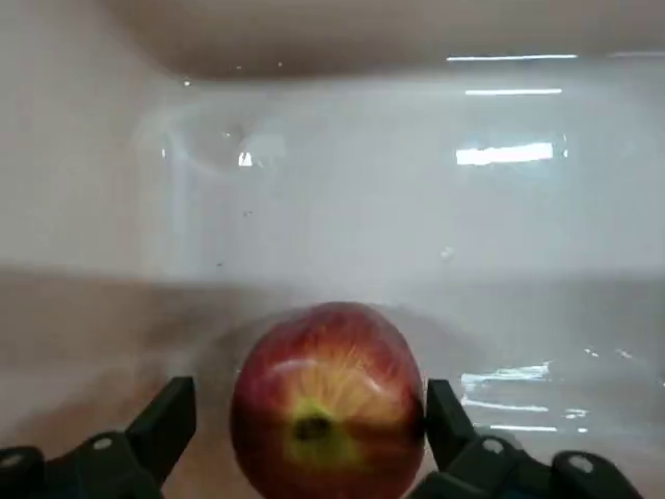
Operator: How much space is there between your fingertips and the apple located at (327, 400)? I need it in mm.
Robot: 26 mm.
